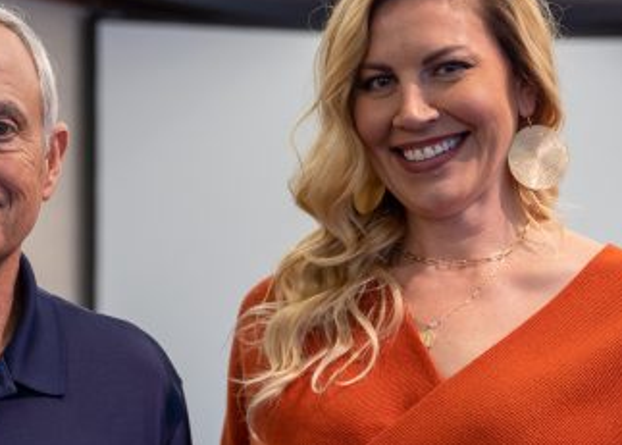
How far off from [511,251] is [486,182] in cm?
10

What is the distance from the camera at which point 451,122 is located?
2146 millimetres

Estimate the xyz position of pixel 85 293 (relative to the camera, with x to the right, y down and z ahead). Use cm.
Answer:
(-88, 28, 715)

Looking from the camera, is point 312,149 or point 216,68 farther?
point 216,68

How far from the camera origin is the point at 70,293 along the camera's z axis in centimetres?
713

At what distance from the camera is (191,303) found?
711 centimetres

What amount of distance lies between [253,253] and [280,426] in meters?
5.14

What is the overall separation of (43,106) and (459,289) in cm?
54

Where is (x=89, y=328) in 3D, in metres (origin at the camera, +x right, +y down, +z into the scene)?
(-0.27, 0.13, 2.19)

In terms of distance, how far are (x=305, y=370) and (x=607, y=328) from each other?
1.15 ft

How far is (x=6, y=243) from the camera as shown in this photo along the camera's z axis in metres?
2.03

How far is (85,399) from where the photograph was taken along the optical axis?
83.0 inches

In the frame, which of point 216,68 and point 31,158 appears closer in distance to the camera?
point 31,158

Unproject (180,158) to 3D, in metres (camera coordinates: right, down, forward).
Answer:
(-0.51, -0.25, 7.16)

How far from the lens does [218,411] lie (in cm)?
706

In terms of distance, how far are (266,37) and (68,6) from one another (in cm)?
79

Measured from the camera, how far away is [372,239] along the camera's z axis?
229 centimetres

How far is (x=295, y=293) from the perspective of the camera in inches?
90.3

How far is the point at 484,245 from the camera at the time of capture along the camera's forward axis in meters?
2.24

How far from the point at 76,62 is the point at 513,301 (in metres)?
5.20
